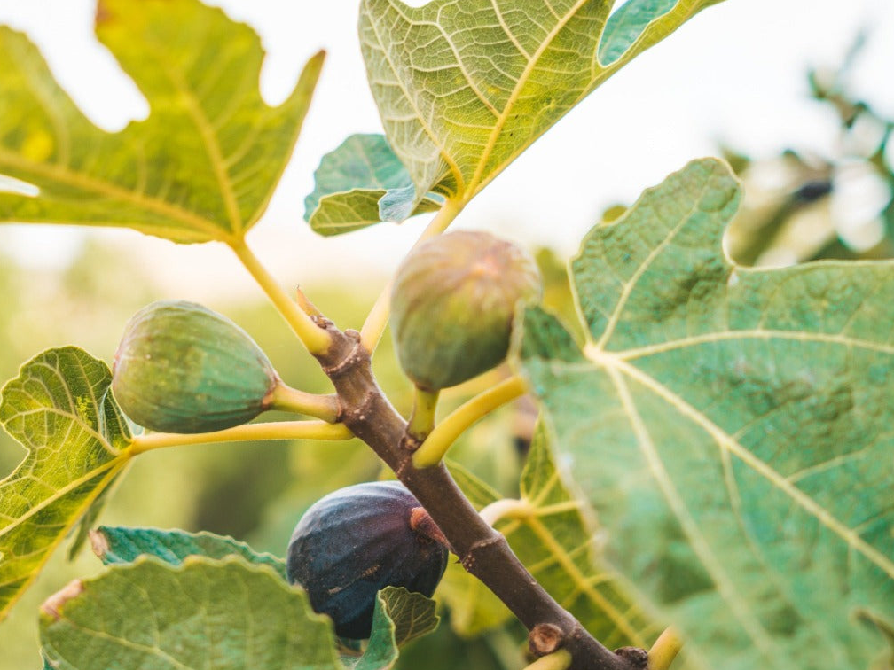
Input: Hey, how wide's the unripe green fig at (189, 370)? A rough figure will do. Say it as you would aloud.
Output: four centimetres
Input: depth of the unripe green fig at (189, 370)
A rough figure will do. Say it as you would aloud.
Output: thirty-five centimetres
